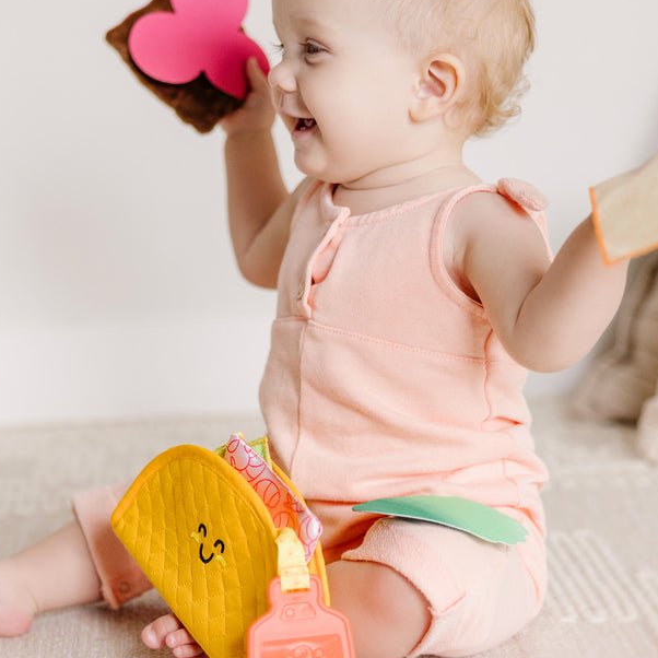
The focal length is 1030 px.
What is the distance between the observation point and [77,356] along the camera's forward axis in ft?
4.45

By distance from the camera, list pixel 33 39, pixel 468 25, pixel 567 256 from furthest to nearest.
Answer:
pixel 33 39, pixel 468 25, pixel 567 256

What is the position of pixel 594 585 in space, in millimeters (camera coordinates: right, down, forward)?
(230, 222, 887)

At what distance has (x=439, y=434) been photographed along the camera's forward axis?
2.54 ft

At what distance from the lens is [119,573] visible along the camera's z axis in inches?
33.2

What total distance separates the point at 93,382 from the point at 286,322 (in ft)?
1.95

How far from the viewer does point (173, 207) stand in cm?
131

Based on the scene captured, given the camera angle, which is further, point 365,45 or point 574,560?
point 574,560

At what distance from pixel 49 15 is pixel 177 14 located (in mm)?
367

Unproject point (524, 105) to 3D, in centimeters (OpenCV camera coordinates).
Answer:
(25, -28, 131)

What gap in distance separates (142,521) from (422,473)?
8.5 inches

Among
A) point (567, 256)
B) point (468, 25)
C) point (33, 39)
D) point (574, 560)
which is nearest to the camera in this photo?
point (567, 256)

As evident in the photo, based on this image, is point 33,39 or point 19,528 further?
point 33,39

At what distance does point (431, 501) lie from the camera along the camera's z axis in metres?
0.74

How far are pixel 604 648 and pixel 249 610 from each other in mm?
282

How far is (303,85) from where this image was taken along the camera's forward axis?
766 millimetres

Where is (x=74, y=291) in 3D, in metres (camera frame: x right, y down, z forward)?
(-0.33, -0.05, 1.34)

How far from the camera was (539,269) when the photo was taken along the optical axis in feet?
2.22

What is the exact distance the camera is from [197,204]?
1314 mm

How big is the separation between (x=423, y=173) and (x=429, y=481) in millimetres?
237

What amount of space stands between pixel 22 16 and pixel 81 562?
0.69m

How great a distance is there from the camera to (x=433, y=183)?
2.60 feet

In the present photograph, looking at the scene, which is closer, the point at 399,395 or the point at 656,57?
the point at 399,395
